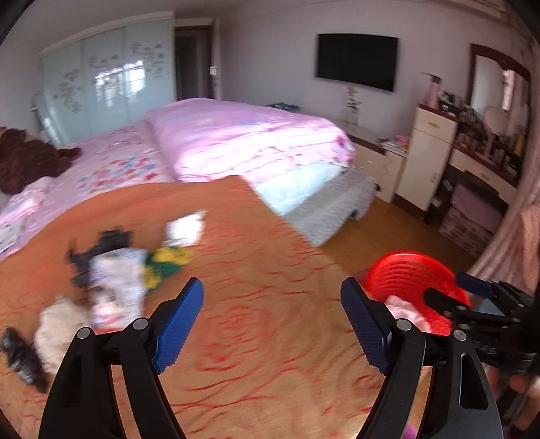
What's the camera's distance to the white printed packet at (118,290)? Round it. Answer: 0.15 m.
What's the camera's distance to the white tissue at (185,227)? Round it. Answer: 0.26 m.
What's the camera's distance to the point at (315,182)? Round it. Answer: 0.95 m.
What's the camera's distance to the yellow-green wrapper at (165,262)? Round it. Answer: 0.20 m.
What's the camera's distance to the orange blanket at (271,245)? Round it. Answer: 0.27 m.
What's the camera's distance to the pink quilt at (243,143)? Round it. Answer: 0.72 m.
